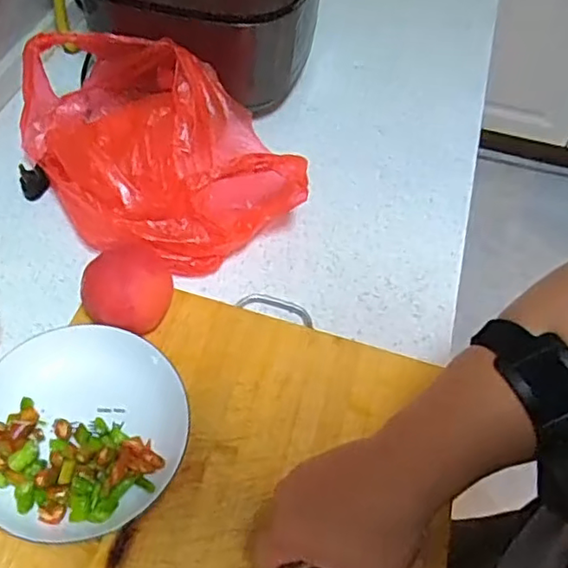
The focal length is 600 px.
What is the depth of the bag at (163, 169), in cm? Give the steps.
Opposite edges: (27, 158), (305, 158)
Physical size ≈ 29.9 cm
Size in pixels = 305 - 27 = 278 px
Distance = focal length * physical size / size in pixels = 600 * 29.9 / 278 = 64.5 cm
